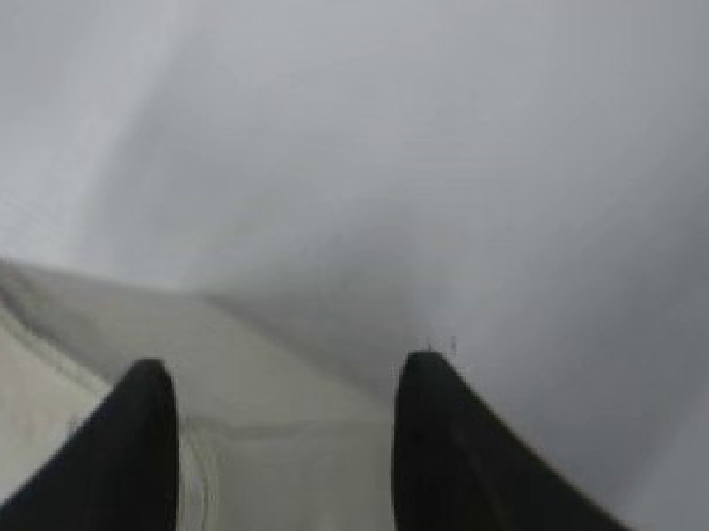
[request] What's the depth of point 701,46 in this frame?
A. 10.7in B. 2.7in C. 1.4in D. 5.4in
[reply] A. 10.7in
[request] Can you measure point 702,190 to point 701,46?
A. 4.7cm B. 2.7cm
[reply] A. 4.7cm
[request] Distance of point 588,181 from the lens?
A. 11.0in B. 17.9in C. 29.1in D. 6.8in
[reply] A. 11.0in
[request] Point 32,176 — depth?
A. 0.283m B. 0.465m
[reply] B. 0.465m
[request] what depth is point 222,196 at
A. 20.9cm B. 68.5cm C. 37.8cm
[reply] C. 37.8cm
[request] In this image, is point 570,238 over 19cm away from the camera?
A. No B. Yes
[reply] B. Yes
